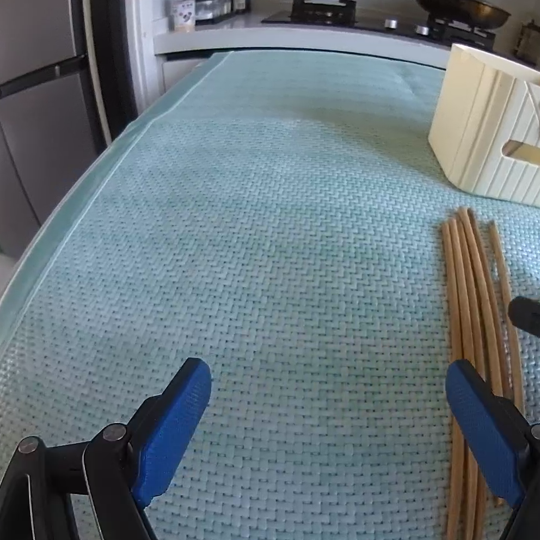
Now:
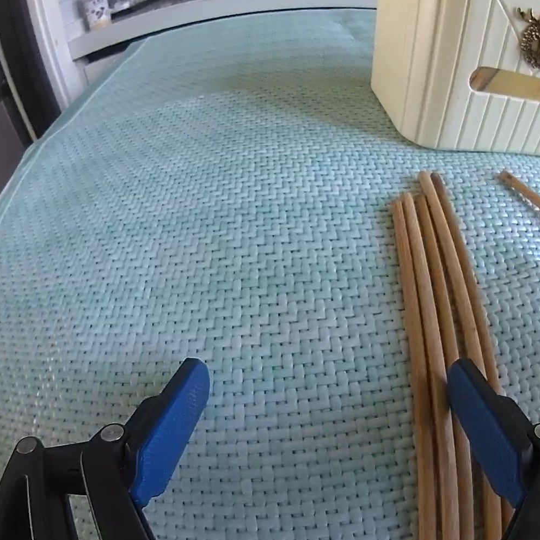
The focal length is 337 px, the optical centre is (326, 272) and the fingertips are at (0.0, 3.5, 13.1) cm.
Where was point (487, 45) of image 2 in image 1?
[518, 125]
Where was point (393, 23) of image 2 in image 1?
[455, 99]
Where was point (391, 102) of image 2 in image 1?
[445, 154]
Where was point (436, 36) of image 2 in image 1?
[485, 115]
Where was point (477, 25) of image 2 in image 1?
[513, 111]
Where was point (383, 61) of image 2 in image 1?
[443, 124]
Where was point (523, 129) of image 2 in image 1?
[535, 188]
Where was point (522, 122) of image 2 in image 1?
[535, 182]
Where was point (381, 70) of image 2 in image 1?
[440, 130]
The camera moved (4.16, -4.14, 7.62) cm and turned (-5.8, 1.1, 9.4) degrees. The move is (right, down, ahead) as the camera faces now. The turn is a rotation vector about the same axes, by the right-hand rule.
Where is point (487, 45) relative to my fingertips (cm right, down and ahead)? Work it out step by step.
Match in image 1: (518, 125)
Lens distortion: too large to triangulate
Depth: about 14.7 cm
Right of the camera: about 9.4 cm
Down from the camera: about -13.2 cm
From the fingertips = (right, down, depth) - fingertips = (9.4, -13.2, 14.7) - (0.0, 3.5, 13.1) = (9.4, -16.7, 1.6) cm
Would closing now pinch that exact spot? no
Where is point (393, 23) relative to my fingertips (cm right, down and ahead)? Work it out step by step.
Match in image 1: (455, 99)
Lens distortion: too large to triangulate
Depth: about 18.6 cm
Right of the camera: about 4.8 cm
Down from the camera: about -17.5 cm
From the fingertips = (right, down, depth) - fingertips = (4.8, -17.5, 18.6) - (0.0, 3.5, 13.1) = (4.8, -21.0, 5.5) cm
Would closing now pinch that exact spot? no
